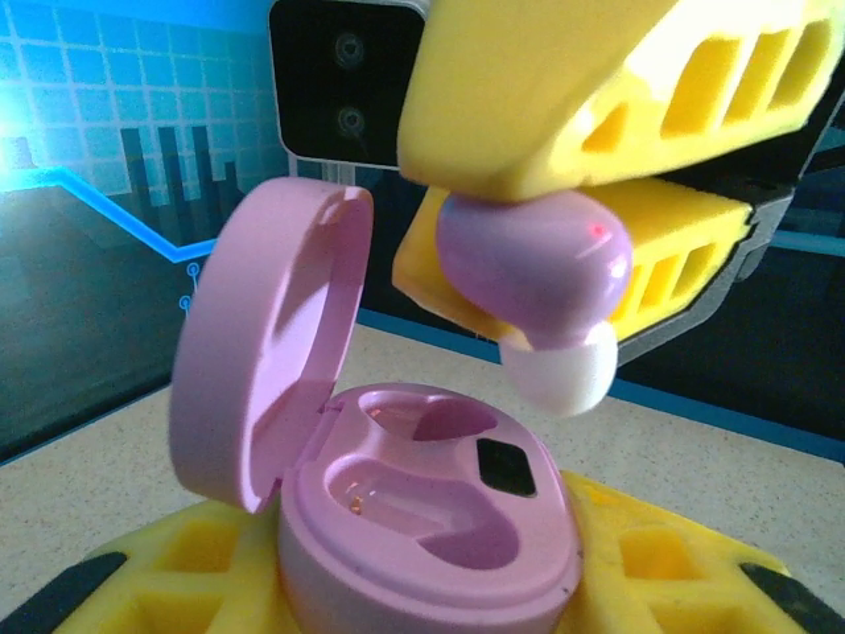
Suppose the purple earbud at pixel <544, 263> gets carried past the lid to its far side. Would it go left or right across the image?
left
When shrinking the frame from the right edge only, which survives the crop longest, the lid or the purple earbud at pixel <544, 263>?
the lid
